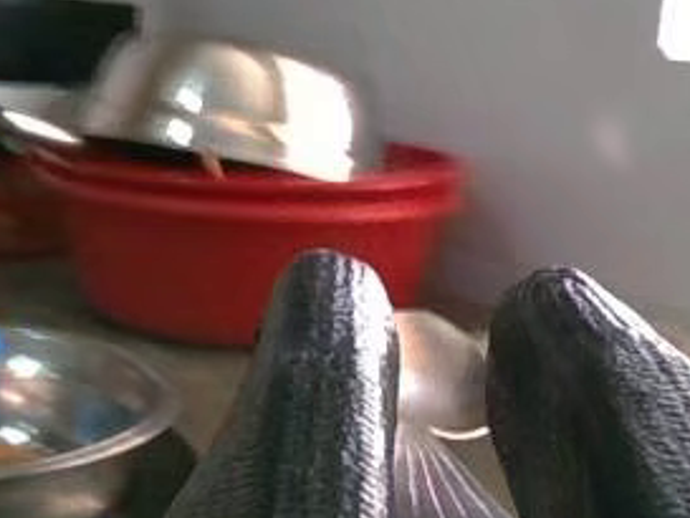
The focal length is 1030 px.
How big is the round steel bowl at (183, 94) along its longest side?
(A) 17.2 cm (B) 10.6 cm (C) 28.1 cm (D) 45.6 cm
-> (A)
